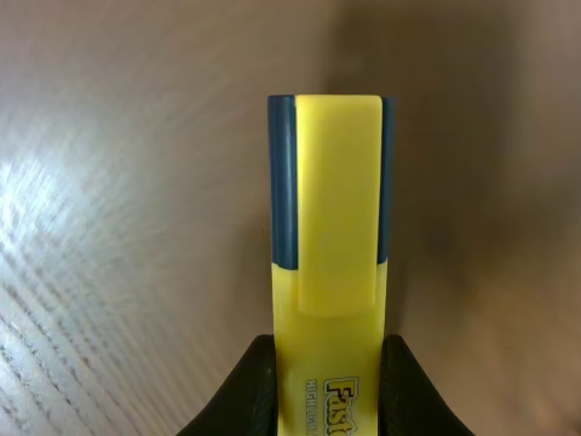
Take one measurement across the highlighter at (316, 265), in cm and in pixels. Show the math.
Physical size: about 2.3 cm
Edges: (272, 265), (386, 265)
Apparent size = 386 - 272 = 114 px
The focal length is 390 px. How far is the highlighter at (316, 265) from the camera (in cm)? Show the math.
Distance = focal length * physical size / apparent size = 390 * 2.3 / 114 = 7.9 cm
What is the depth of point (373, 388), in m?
0.086
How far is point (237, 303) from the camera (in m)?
0.127
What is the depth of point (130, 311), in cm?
11.8
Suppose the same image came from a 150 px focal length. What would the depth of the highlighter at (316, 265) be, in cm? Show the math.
Distance = focal length * physical size / apparent size = 150 * 2.3 / 114 = 3.0 cm
